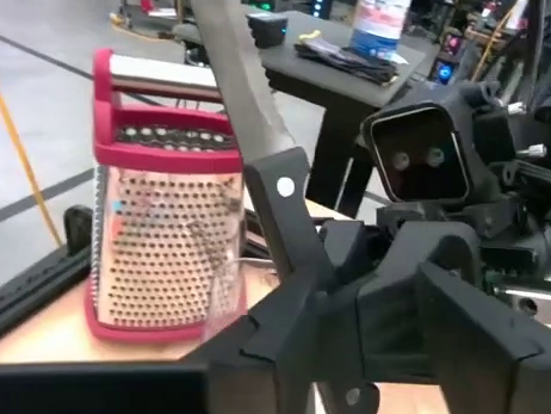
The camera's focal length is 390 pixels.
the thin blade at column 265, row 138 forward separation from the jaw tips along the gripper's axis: 0.7 inches
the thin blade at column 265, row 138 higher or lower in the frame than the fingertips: Higher
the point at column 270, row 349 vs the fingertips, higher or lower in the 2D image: Lower
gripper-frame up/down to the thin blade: Up by 1.4 inches
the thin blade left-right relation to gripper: Left
